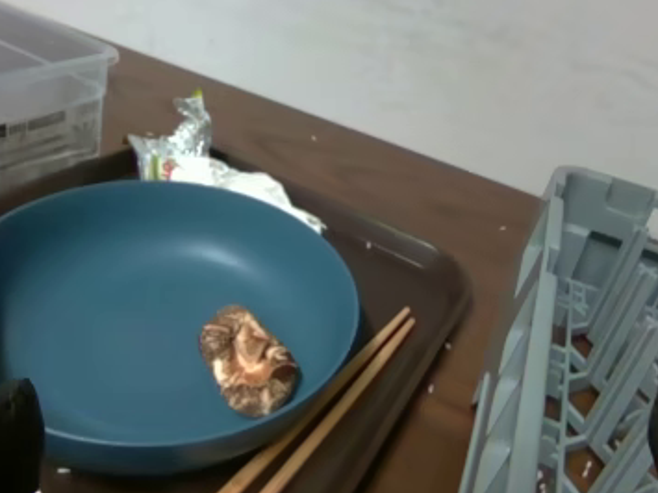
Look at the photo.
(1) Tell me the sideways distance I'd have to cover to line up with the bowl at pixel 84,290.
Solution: 15.2 cm to the left, roughly.
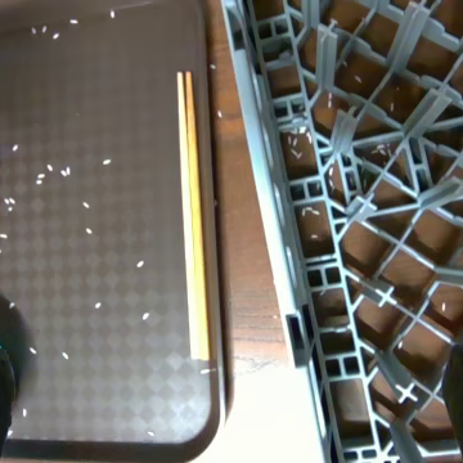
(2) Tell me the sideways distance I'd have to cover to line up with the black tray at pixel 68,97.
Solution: 15.0 cm to the left, roughly.
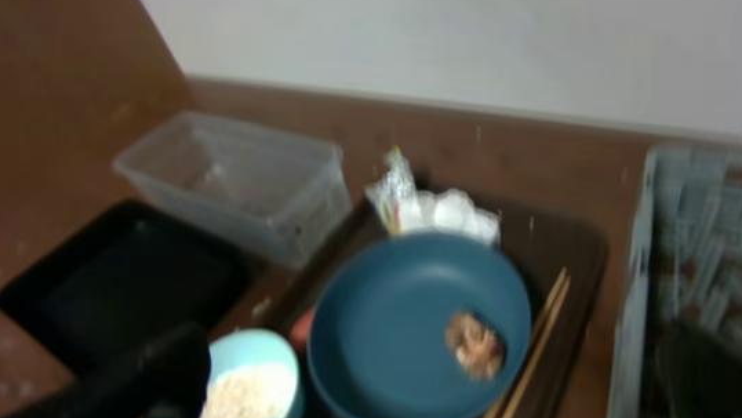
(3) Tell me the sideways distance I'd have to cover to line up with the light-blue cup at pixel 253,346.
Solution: 17.0 cm to the left, roughly.
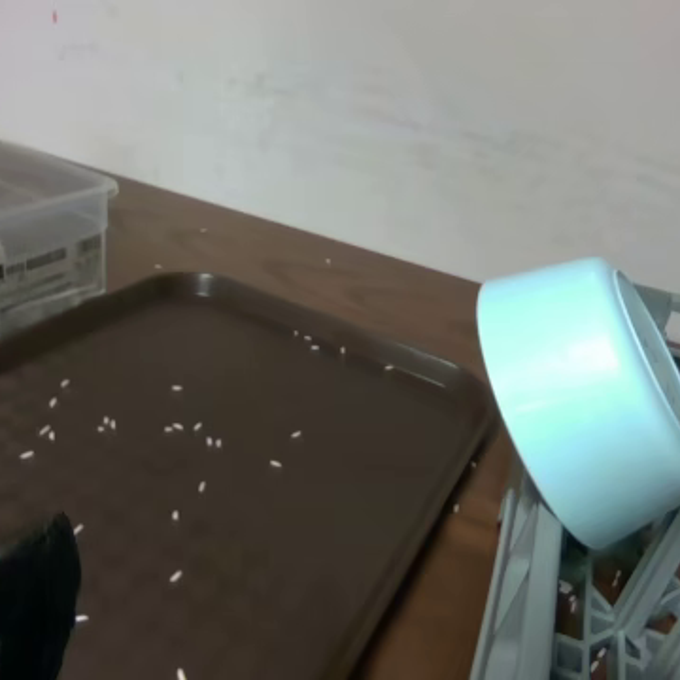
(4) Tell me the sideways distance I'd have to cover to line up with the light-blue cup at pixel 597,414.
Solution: 6.7 cm to the right, roughly.
